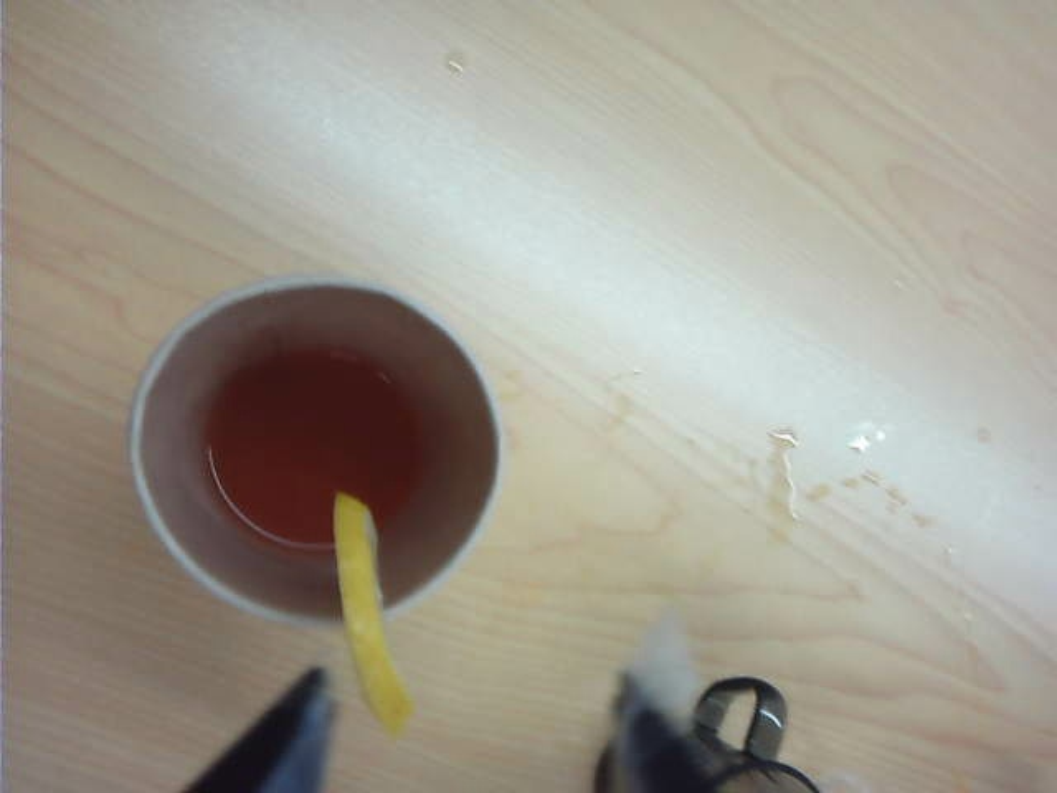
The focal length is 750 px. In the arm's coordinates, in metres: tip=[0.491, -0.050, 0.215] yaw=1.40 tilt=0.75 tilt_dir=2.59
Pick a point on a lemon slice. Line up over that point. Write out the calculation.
Lemon slice: pixel (383, 689)
Where the gripper would land: (403, 640)
Gap right in the picture: about -0.004 m
Gap up in the picture: about -0.009 m
Picture right, in the arm's axes = (cos(yaw), sin(yaw)) = (cos(1.40), sin(1.40)) = (0.170, 0.985)
Picture up, in the arm's axes = (-sin(yaw), cos(yaw)) = (-0.985, 0.170)
Move = gap right * picture right + gap up * picture up = -0.004 * (0.170, 0.985) + (-0.009) * (-0.985, 0.170) = (0.008, -0.005) m
New position = tip + move = (0.491, -0.050) + (0.008, -0.005) = (0.499, -0.055) m
Distance to move = sqrt(0.008^2 + (-0.005)^2) = 0.009 m
Already lined up (within 0.02 m)? 0.009 < 0.02, so yes
